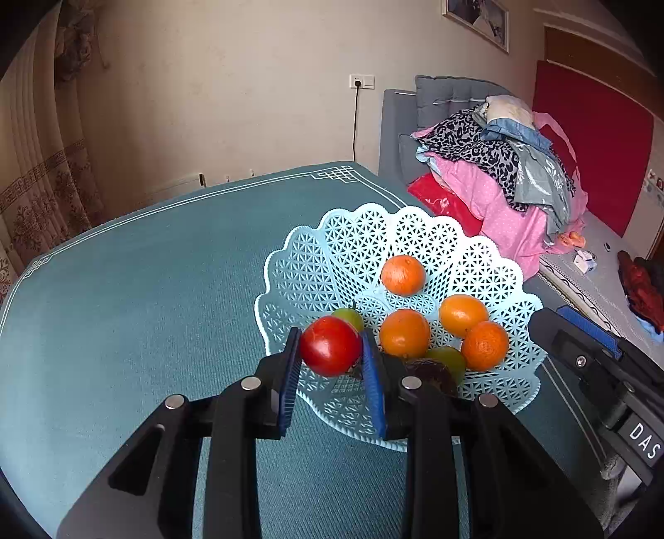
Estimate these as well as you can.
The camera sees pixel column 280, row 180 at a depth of 43.2 cm.
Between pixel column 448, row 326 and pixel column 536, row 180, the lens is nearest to pixel column 448, row 326.
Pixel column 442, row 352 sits 15.3 cm from the camera.
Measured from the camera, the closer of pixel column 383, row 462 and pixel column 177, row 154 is pixel column 383, row 462.
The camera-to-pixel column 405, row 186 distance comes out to 150.3 cm.
